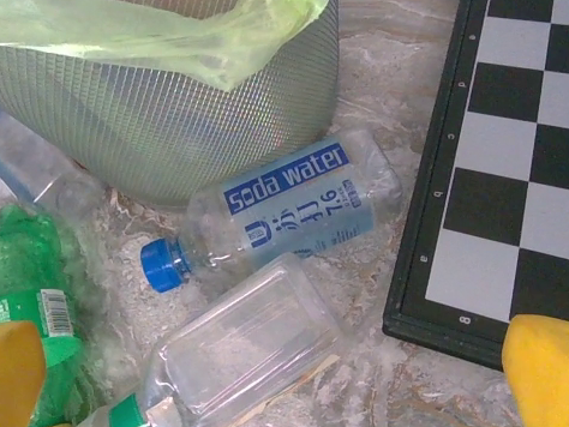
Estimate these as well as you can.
Starting from the middle of the photo, should the arm slide right or left to avoid the green bottle at [16, 272]?
Right
Would a gripper nudging the green bottle at [16, 272] straight to the image's vertical midline push it right or left?
Right
